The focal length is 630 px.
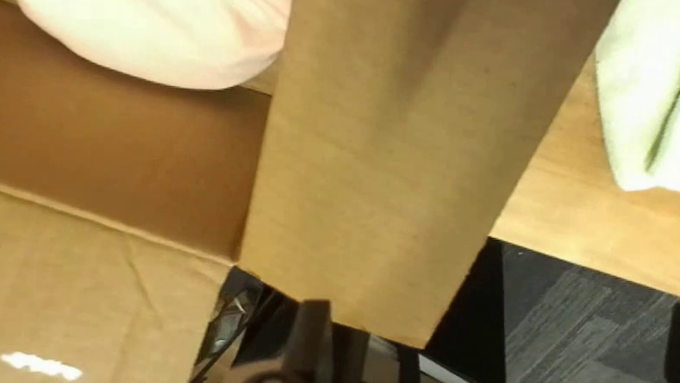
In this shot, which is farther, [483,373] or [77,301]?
[483,373]

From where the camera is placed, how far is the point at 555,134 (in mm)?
445

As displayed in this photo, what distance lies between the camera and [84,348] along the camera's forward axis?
323 millimetres

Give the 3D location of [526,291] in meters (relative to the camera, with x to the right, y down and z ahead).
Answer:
(0.526, 0.281, 1.741)

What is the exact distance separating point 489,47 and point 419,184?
0.064 metres

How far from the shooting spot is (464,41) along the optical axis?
21.2 cm

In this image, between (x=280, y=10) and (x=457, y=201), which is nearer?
(x=457, y=201)

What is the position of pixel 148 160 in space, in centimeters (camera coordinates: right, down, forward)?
(-11.0, -1.7, 37.7)

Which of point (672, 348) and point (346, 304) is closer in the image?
point (672, 348)

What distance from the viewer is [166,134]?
1.314ft

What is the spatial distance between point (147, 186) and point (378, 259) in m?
0.151

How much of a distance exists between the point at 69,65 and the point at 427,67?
288 mm

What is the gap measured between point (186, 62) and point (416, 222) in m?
0.218

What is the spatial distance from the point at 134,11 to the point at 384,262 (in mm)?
227

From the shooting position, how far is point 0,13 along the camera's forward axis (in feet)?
1.467

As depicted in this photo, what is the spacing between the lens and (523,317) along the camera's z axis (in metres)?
1.807

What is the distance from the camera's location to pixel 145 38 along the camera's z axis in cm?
40.2

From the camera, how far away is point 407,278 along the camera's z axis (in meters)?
0.278

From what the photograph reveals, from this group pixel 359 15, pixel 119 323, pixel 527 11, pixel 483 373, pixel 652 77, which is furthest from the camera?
pixel 483 373

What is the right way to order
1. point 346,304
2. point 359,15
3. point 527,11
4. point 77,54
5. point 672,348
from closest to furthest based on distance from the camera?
point 672,348 → point 527,11 → point 359,15 → point 346,304 → point 77,54

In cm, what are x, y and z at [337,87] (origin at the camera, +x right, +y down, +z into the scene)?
(-0.1, -4.0, 24.8)

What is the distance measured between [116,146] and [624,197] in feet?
1.168

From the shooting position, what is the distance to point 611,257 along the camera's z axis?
503 mm
